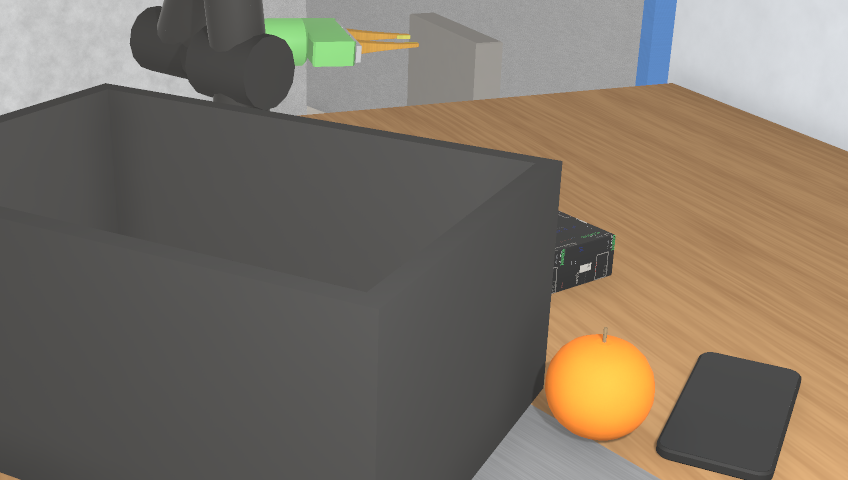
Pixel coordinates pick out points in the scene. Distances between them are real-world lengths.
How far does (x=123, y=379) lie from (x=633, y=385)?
0.312 m

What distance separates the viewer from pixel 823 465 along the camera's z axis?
71.9 centimetres

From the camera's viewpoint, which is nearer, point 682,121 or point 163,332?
point 163,332

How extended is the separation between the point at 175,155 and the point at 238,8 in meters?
0.218

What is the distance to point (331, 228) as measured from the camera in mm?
818

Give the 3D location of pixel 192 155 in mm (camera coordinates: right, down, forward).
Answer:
(-176, -64, 852)

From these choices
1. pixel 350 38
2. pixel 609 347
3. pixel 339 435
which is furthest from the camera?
pixel 350 38

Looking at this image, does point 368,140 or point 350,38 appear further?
point 350,38

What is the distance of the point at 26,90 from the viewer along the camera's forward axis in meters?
4.254

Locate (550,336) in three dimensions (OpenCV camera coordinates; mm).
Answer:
(99, 76, 877)

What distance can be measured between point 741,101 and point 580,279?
0.683 meters

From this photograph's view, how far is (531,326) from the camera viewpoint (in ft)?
2.442

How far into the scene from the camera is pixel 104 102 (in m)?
0.867

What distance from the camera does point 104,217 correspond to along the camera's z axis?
89.3cm

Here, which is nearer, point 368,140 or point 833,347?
point 368,140

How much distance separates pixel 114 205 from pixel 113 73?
375.9 centimetres

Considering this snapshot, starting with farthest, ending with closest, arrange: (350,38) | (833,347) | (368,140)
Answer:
(350,38) → (833,347) → (368,140)

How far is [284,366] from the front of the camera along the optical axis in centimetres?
55.4

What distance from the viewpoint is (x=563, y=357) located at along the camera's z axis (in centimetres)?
72.4

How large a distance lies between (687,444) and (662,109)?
2.879 ft

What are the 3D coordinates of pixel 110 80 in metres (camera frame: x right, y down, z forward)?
(-1.252, -0.637, 4.471)

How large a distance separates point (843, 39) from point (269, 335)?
3.399 feet

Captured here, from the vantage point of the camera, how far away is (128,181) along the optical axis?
88.9cm
